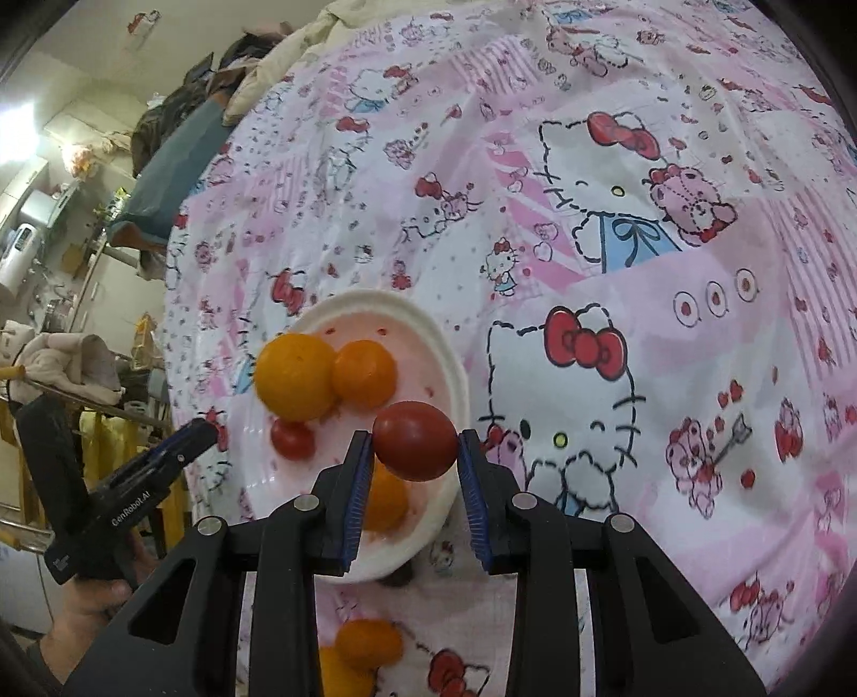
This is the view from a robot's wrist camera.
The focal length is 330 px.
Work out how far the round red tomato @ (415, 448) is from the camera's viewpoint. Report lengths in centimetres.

11.4 cm

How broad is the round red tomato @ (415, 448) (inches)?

1.2 in

